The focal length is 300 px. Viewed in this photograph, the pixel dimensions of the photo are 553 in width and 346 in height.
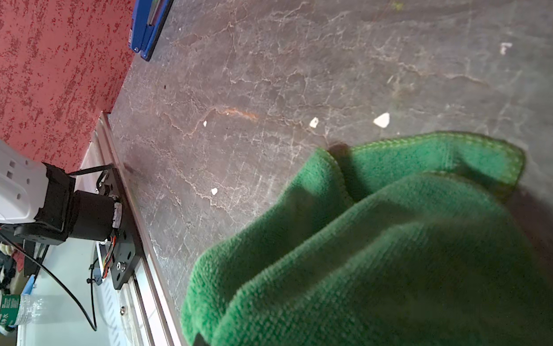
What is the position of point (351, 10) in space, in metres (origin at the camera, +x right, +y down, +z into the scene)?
(0.051, -0.109, 0.233)

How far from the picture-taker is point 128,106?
50.3cm

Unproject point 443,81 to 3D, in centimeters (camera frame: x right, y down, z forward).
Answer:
(8.7, -4.6, 18.2)

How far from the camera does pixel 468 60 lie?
0.581 feet

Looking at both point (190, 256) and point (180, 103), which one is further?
point (180, 103)

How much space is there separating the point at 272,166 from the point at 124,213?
267 millimetres

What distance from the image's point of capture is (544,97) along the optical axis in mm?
155

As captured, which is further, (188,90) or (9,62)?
(9,62)

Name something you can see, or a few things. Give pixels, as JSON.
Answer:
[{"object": "green microfibre cloth", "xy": [400, 280]}]

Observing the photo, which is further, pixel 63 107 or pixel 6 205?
pixel 63 107

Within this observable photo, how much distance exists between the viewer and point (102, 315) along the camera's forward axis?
382 millimetres

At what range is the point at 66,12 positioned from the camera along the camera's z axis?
49.7cm

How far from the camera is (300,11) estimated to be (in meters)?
0.268

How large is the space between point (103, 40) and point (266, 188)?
53.0 cm

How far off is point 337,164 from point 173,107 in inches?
10.55

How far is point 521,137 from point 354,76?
0.096 meters

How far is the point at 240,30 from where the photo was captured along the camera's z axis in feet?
1.061

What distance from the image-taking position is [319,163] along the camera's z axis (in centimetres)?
19.8
